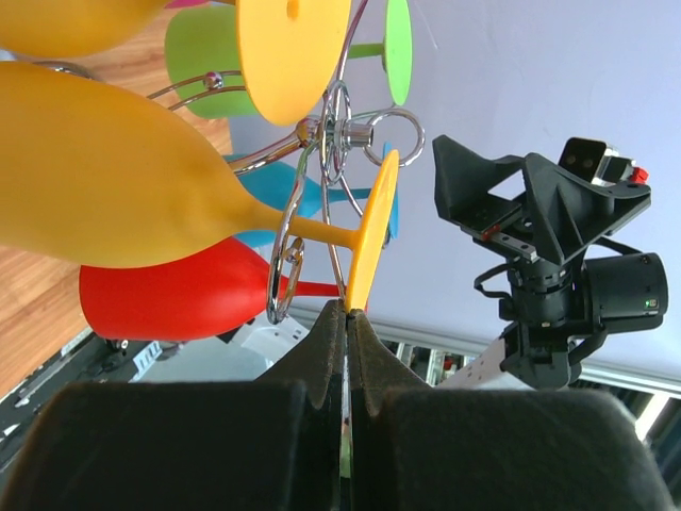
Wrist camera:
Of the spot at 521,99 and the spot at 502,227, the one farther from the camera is the spot at 521,99.
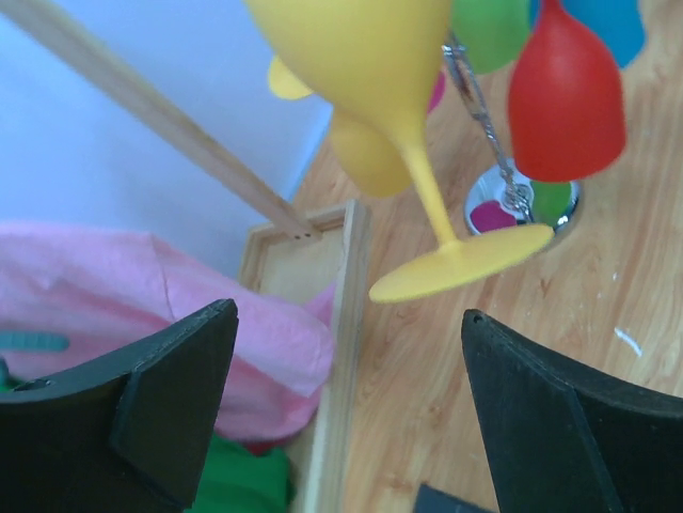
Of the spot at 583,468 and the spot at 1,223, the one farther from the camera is the spot at 1,223.
